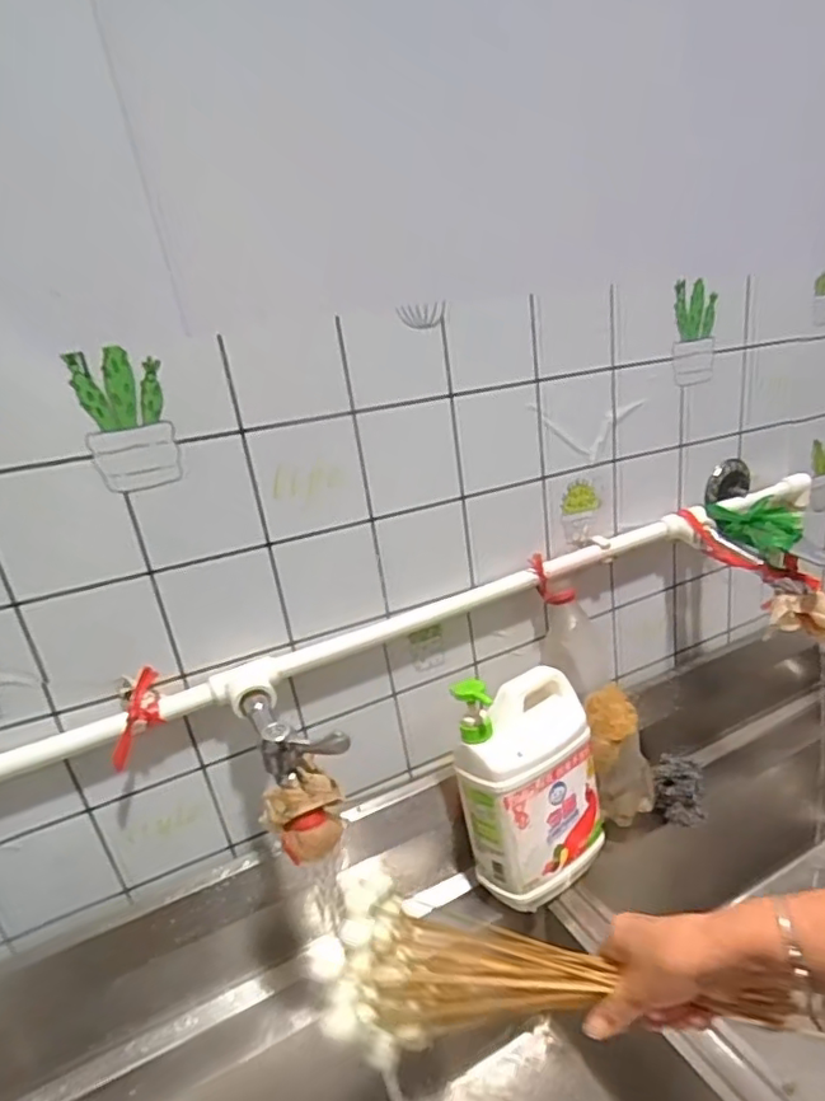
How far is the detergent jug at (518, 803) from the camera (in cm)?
75.0
